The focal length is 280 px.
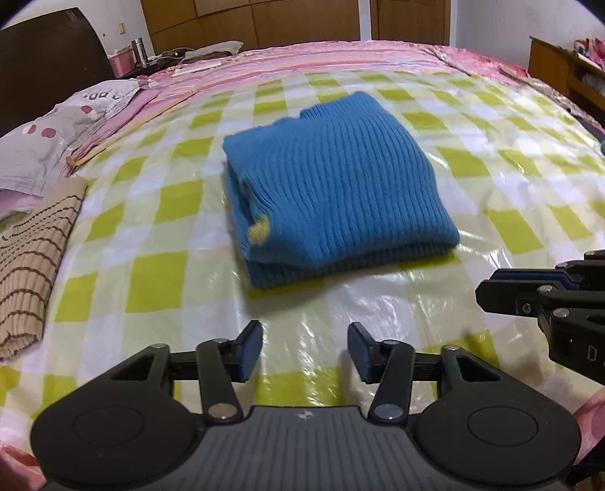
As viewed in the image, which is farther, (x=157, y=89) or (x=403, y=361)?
(x=157, y=89)

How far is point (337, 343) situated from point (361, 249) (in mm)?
65

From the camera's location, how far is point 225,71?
0.758m

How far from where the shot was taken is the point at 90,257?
250mm

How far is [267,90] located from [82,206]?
41.6cm

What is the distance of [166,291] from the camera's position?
209 mm

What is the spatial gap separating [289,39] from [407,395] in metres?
2.444

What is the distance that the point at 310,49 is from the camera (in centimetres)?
83.2

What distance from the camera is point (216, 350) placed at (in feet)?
0.310

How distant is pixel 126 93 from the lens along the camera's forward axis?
608mm

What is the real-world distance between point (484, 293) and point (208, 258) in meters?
0.211

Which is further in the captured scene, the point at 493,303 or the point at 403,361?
the point at 493,303

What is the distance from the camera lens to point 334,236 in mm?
185

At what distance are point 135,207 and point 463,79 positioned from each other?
0.746 m

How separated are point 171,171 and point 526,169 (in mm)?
469

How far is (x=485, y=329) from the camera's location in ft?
0.549

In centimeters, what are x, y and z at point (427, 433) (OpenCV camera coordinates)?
(2.6, 3.6, 4.7)

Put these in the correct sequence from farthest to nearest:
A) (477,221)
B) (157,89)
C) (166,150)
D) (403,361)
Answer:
(157,89) > (166,150) > (477,221) > (403,361)

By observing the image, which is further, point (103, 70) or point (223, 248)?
point (103, 70)

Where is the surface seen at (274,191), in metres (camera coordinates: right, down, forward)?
(-0.021, -0.049, 0.189)

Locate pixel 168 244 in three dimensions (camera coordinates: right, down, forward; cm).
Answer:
(-12.7, -1.6, 24.2)

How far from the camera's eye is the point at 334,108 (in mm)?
307

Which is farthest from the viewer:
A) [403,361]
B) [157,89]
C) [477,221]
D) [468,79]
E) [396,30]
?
[396,30]
